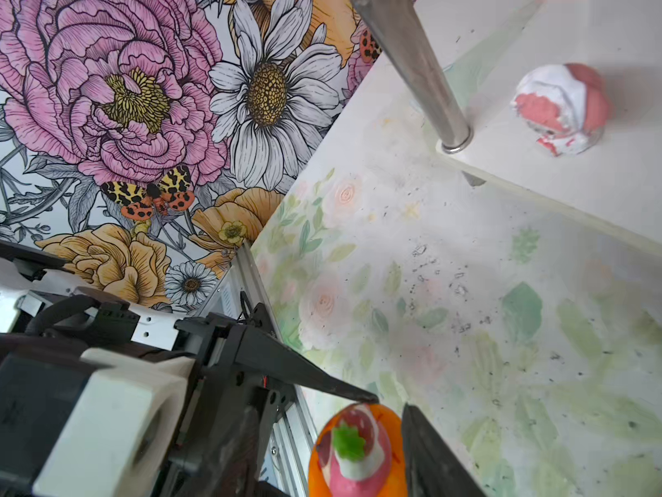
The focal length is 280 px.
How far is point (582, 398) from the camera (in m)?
0.20
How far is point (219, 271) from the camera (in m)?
0.72
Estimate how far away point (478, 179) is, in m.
0.31
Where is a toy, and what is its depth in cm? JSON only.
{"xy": [561, 102], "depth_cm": 16.8}
